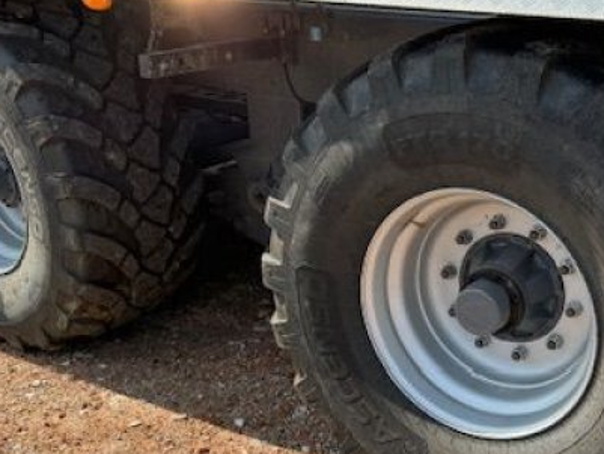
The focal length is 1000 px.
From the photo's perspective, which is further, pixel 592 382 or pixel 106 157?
pixel 106 157

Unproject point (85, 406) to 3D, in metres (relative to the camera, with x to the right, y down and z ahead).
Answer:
(-0.78, 0.65, 3.65)

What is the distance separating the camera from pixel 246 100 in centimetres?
395

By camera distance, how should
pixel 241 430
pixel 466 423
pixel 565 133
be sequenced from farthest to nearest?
pixel 241 430 > pixel 466 423 > pixel 565 133

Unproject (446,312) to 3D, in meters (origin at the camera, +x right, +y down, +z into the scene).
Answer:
(0.43, 0.25, 2.92)

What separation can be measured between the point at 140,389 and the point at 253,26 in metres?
1.39

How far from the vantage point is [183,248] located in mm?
3953

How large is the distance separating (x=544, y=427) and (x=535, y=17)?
1042 millimetres

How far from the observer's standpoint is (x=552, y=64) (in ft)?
7.73

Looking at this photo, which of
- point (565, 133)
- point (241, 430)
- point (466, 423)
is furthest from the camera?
point (241, 430)

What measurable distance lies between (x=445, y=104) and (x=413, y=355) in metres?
0.80

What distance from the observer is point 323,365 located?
289cm

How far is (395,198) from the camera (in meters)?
2.67

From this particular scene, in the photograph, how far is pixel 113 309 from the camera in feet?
12.7

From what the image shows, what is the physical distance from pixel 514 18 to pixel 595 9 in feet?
1.27

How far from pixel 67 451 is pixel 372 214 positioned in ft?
4.55

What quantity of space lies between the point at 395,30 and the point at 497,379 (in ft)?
3.94

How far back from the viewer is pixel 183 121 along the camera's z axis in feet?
12.9

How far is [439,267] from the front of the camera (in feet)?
9.49

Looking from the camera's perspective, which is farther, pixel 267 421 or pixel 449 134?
pixel 267 421

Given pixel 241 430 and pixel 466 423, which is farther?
pixel 241 430

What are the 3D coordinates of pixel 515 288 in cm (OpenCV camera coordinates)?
(58, 17, 266)

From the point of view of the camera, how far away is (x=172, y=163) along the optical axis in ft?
12.6
